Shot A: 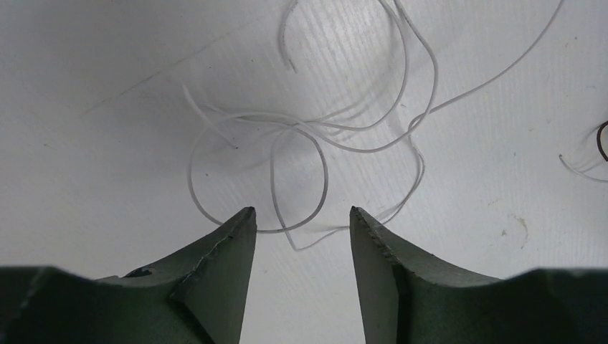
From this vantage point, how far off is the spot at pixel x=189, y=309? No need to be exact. about 62 mm
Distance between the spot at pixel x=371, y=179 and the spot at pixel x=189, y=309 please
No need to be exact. about 148 mm
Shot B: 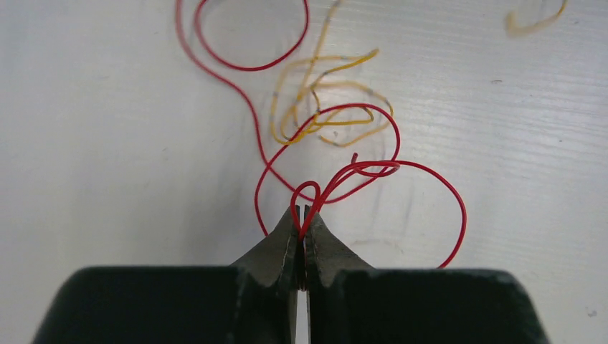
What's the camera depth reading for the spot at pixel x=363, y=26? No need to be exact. about 174 mm
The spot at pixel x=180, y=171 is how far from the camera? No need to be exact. about 187 mm
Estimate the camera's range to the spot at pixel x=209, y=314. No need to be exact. about 28 mm
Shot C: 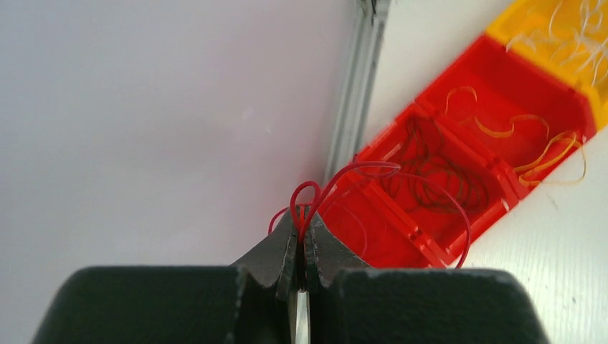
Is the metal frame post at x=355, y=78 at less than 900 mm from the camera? yes
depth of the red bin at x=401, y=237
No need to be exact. about 425 mm
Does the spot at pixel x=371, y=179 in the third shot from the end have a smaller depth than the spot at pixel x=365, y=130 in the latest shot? yes
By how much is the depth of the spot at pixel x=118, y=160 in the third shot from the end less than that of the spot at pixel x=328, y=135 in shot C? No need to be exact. 365 mm
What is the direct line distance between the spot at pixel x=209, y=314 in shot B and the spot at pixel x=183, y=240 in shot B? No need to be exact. about 184 mm
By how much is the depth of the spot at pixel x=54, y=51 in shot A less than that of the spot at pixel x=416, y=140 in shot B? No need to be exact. 50 mm
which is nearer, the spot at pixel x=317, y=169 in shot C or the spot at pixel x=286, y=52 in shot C the spot at pixel x=286, y=52 in shot C
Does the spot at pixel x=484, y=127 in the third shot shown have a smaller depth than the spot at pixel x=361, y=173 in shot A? no
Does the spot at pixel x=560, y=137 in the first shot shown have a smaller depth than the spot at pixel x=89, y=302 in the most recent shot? no
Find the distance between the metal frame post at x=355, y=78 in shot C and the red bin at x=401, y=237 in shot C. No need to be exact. about 289 mm
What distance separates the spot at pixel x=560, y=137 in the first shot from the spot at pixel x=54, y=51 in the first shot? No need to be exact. about 288 mm
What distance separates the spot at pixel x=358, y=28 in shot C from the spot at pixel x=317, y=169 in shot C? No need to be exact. about 278 mm
